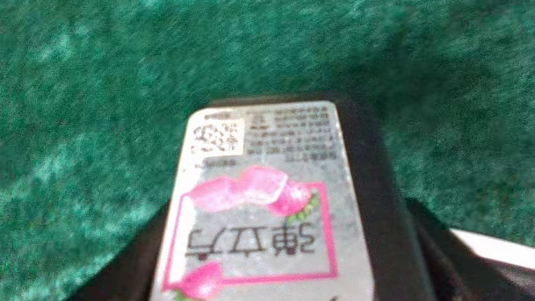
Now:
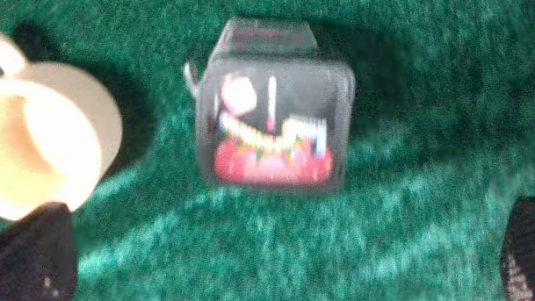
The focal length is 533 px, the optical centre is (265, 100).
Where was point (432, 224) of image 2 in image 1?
[509, 5]
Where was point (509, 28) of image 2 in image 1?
out of view
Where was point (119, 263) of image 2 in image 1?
out of view
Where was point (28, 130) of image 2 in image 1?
out of view
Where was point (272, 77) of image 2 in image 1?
out of view
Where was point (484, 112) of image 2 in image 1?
out of view
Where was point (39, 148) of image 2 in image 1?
out of view
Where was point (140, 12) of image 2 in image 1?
out of view
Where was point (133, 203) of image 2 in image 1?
out of view
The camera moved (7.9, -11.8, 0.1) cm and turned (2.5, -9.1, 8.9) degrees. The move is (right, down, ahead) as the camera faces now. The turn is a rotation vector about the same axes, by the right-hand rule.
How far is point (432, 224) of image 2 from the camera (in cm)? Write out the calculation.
Match in image 1: (509, 5)
Lens distortion: small
Corrected for the turn = (509, 5) rotated by (-2.5, 9.1, -8.9) degrees = (599, -25)
Disparity in y = -25 − 224 = -249 px
Pixels from centre = -25 − 100 = -125 px
Depth = (focal length × move down − pixels from centre × move ahead) ÷ disparity = (533 × (-11.8) − (-125) × 0.1) ÷ (-249) = (-6289.4 − (-12.5)) ÷ (-249) = -6276.9 ÷ (-249) = 25.2 cm
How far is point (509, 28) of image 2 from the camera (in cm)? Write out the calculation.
Match in image 1: out of view, so can't triangulate
Estimated depth ≈ 22.1 cm
